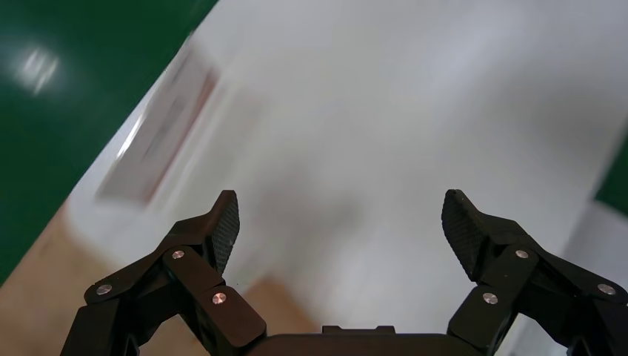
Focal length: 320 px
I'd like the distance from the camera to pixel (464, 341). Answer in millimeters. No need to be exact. 73 mm
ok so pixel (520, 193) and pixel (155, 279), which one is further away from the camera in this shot pixel (520, 193)
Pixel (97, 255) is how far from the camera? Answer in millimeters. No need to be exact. 416 mm
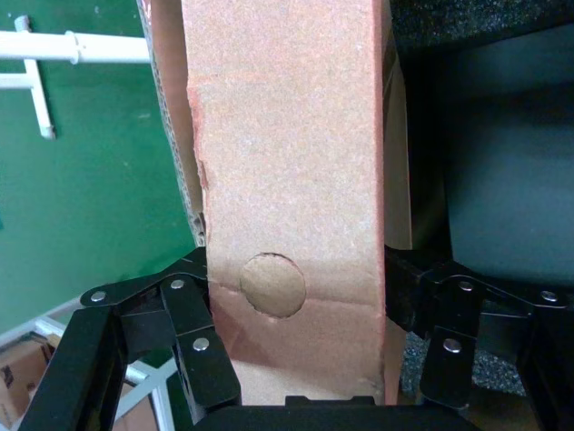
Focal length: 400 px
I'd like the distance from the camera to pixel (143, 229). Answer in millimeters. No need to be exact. 1965 mm
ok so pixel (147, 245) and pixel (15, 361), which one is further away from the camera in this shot pixel (147, 245)
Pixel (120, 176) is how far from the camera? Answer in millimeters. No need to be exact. 1926 mm
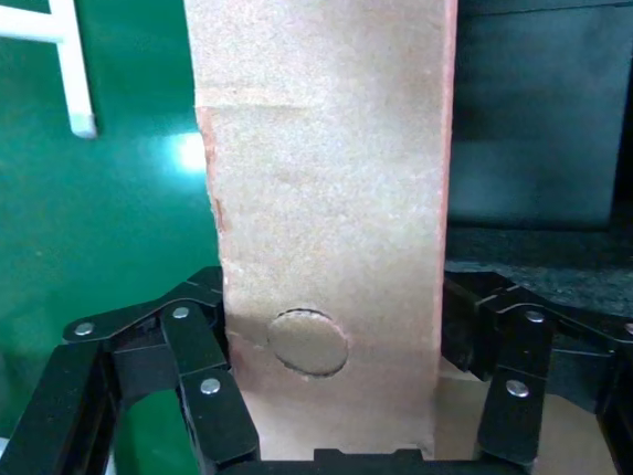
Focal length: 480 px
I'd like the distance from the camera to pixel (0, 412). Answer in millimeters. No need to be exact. 2027 mm
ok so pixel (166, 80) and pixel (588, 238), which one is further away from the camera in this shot pixel (166, 80)
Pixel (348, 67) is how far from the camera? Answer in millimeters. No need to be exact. 105 mm
